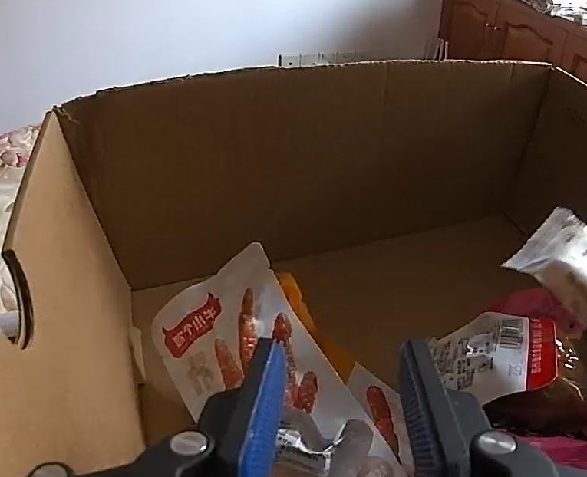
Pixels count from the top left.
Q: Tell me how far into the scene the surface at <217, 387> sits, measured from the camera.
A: 19.7 cm
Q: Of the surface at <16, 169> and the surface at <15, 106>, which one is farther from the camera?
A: the surface at <15, 106>
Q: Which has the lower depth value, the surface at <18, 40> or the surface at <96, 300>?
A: the surface at <96, 300>
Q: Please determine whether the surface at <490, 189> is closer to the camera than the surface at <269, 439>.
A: no
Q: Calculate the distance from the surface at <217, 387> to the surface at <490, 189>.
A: 23.3 cm
